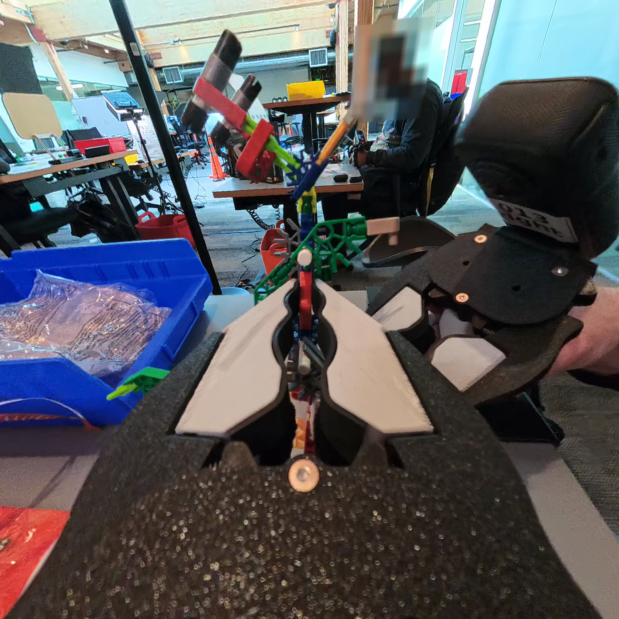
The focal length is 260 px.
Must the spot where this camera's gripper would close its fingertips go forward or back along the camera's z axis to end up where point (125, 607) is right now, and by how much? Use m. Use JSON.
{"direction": "back", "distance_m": 0.115}

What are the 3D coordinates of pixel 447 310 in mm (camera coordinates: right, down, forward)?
(88, 1, 165)

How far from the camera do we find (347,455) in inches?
2.87

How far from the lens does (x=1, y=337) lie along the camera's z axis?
258mm

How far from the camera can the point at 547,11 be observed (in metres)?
2.115

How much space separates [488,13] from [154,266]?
4.275m

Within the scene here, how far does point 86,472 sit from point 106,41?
306.72 inches

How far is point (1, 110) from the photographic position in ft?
13.510

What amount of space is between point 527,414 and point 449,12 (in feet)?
18.112

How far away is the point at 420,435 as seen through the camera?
0.063 meters

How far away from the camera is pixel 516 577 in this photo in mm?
39

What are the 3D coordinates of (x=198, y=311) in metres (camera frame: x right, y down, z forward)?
(-0.143, 0.002, 0.332)

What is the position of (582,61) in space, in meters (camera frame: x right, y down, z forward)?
(1.982, -1.806, 1.889)

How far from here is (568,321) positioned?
120mm

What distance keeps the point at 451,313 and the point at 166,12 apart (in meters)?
7.151

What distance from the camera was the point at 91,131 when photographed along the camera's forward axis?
2782 mm

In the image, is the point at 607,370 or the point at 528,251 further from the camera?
the point at 607,370

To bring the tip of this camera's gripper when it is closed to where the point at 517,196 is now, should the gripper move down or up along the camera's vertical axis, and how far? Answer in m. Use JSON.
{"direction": "up", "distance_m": 0.033}

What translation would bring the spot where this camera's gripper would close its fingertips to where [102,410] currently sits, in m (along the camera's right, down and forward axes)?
(-0.177, 0.102, 0.070)

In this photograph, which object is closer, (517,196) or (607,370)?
(517,196)

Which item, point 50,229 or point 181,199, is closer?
point 181,199

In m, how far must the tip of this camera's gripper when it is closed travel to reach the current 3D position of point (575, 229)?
0.123

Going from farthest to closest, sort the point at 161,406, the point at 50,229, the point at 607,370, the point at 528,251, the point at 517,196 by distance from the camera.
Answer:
the point at 50,229, the point at 607,370, the point at 528,251, the point at 517,196, the point at 161,406

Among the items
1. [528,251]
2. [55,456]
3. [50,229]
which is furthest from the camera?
[50,229]

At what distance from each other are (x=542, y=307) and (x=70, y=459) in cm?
35.4

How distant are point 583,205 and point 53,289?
0.461m

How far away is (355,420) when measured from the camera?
6.6 centimetres
